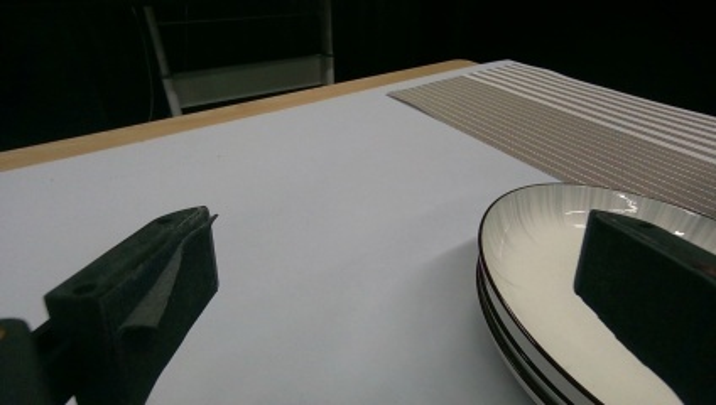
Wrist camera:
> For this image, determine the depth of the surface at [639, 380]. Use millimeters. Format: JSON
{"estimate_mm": 172}
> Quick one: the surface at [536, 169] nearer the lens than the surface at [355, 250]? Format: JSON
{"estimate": false}
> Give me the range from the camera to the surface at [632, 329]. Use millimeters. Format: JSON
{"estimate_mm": 77}
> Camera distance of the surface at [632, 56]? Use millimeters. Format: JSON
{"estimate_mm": 747}
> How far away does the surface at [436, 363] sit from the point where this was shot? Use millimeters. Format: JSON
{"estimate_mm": 187}
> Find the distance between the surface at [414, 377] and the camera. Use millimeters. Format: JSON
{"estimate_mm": 180}
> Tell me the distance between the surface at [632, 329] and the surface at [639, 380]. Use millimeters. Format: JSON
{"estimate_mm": 134}
